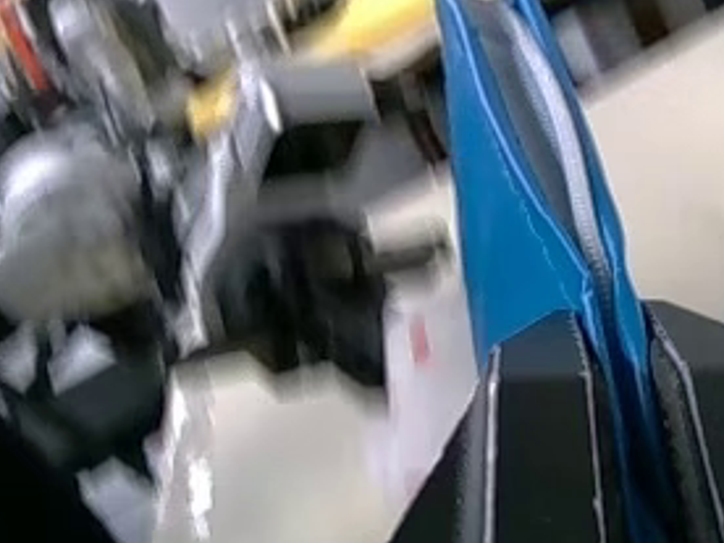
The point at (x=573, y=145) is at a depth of 11 centimeters.
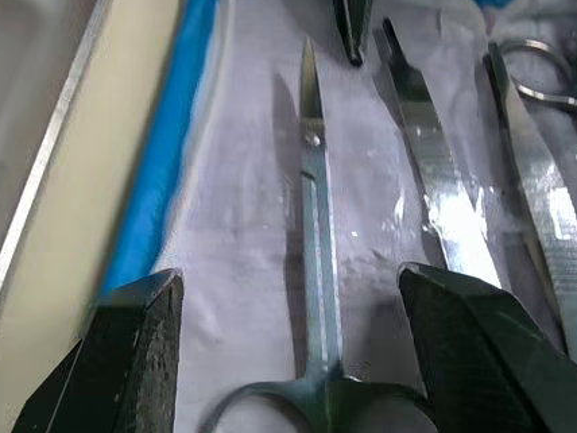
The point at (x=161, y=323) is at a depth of 8 centimeters.
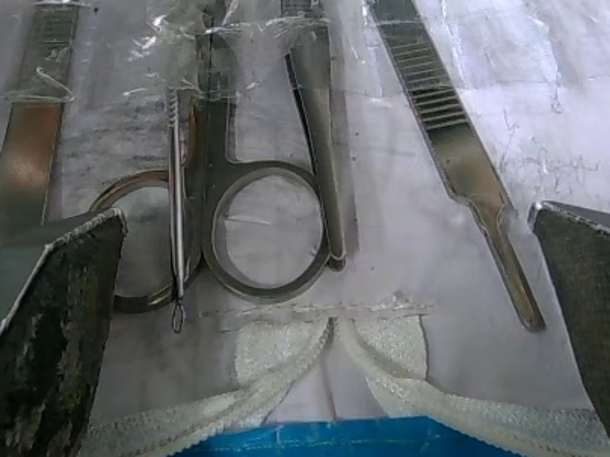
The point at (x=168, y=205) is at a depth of 10 centimeters.
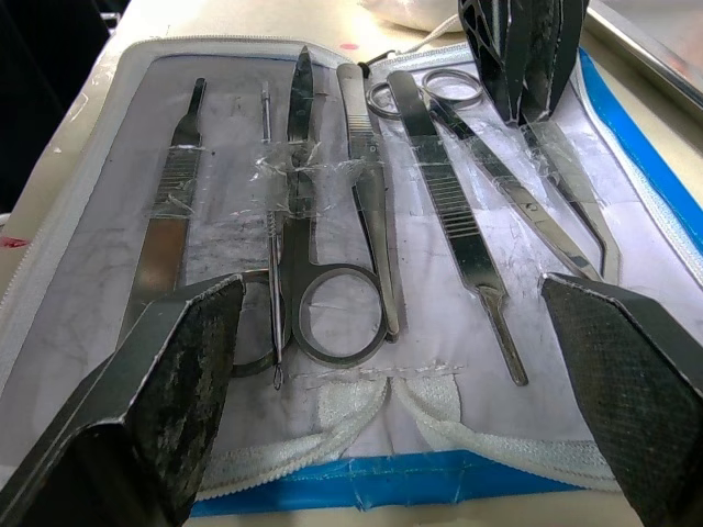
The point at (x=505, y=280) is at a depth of 10 centimeters.
